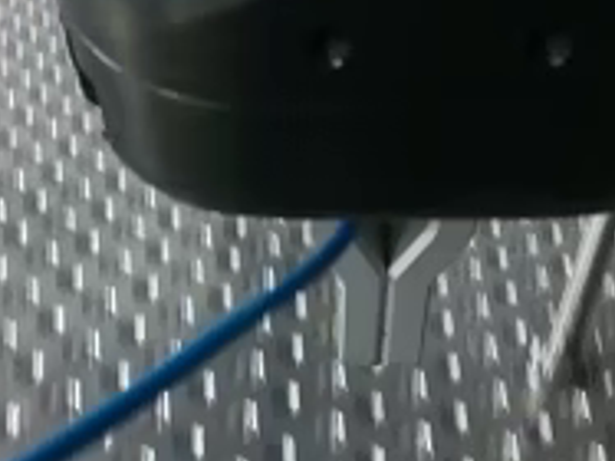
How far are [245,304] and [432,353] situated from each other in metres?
0.050

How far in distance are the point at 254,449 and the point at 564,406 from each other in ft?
0.259

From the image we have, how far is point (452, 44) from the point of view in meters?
0.079

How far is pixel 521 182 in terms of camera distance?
0.089 meters

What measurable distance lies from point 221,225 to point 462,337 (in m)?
0.082

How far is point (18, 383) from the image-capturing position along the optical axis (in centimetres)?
22.6

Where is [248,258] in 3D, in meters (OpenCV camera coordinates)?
(-0.017, 0.008, 0.286)

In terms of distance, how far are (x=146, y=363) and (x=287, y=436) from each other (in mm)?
41

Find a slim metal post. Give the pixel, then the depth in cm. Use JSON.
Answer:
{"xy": [590, 271], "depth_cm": 24.2}

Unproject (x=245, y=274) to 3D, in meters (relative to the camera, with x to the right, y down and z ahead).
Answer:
(-0.017, 0.012, 0.278)

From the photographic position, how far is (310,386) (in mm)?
238

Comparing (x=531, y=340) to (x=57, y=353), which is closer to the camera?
(x=57, y=353)

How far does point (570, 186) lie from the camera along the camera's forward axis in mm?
90

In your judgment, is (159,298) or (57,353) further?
(159,298)

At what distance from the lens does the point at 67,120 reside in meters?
0.352

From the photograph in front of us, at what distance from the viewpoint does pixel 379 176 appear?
8.8cm

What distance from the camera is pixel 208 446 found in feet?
0.704

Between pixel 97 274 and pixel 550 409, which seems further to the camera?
pixel 97 274
